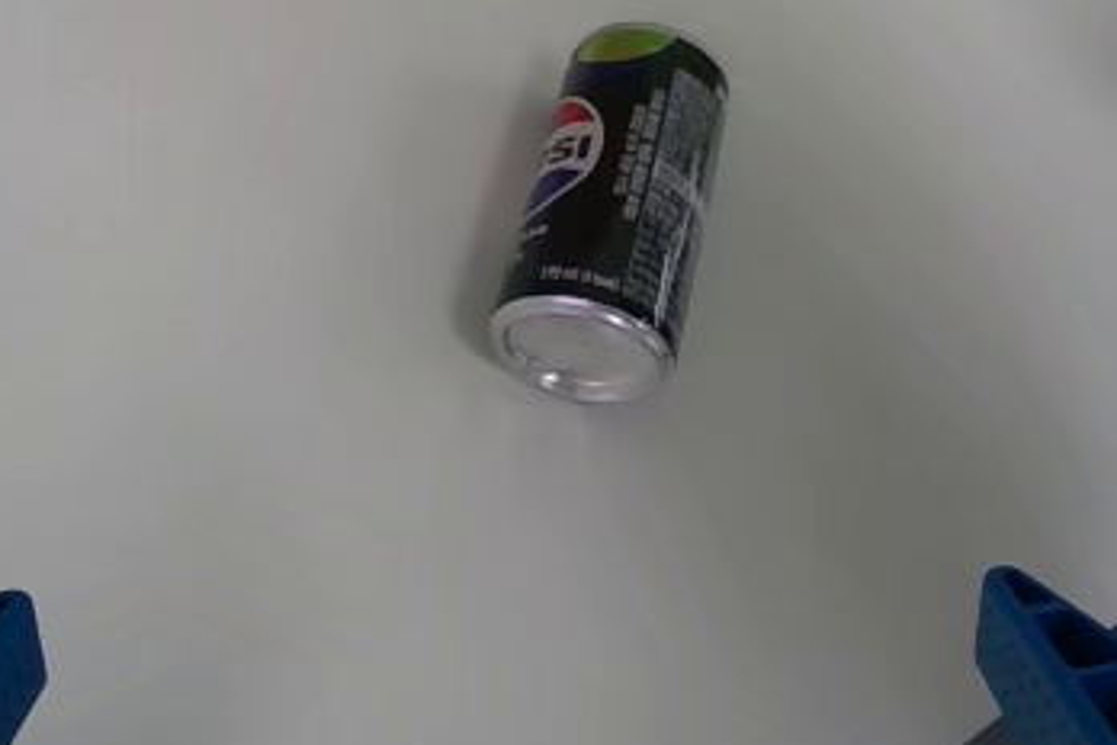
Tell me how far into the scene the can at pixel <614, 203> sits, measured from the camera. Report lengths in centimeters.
Around 34.5 cm.
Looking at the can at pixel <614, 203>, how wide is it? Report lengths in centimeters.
Roughly 5.0 cm.
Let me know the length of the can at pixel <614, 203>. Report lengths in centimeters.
It's 11.3 cm long.
